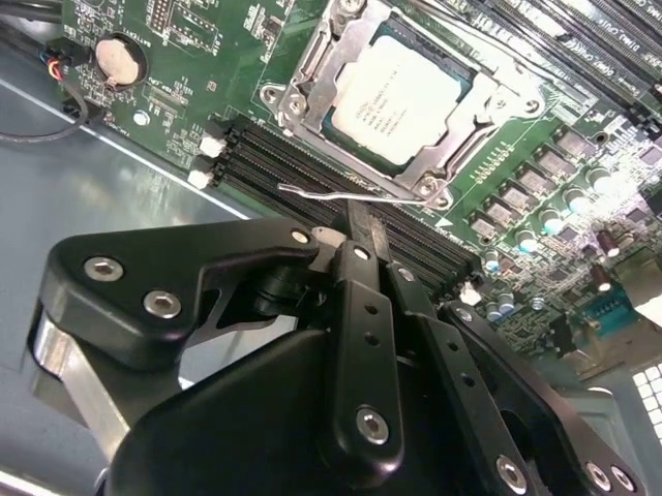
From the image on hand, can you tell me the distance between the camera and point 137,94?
0.20 metres

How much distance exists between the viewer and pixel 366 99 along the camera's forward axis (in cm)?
17.0

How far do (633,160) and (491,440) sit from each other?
0.16 metres

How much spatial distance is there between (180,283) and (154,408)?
0.02m

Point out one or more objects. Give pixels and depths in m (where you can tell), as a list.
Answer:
- socket lever (357,196)
- cpu (398,98): 0.167 m
- coin battery (122,59): 0.182 m

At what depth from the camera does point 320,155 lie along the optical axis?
0.20 m

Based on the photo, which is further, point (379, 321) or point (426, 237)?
point (426, 237)

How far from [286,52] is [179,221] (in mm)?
94

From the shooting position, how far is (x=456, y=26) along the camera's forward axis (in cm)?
15.2

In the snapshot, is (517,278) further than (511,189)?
Yes

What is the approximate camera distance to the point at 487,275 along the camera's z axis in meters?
0.22

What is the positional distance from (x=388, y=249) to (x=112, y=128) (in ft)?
0.55

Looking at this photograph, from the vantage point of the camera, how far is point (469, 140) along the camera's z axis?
0.17 meters

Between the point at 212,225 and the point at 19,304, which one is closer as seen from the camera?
the point at 212,225

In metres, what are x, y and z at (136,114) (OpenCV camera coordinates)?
(-0.097, -0.065, 0.203)

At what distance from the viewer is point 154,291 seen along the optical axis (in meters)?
0.07

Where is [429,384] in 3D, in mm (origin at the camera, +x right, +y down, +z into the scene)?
(22, 30, 88)

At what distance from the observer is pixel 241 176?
21.2 cm
